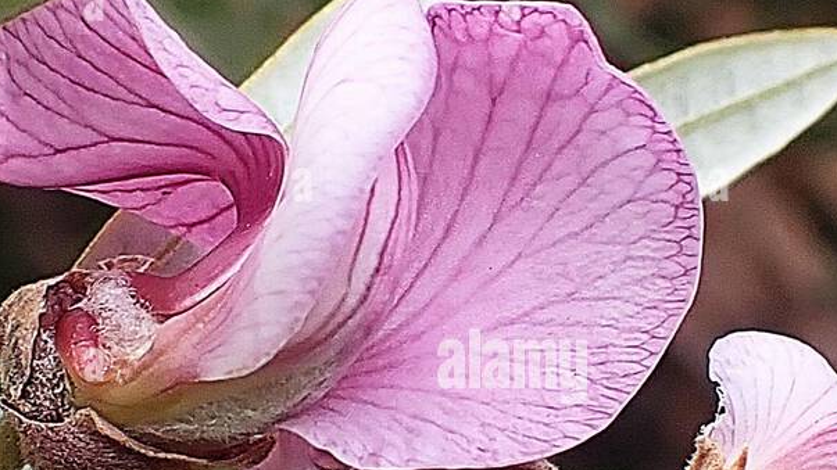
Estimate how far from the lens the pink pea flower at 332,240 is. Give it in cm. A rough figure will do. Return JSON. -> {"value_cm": 9}
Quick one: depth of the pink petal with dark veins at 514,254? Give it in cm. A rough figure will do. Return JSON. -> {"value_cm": 10}
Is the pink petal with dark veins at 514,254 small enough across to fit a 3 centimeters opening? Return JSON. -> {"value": true}
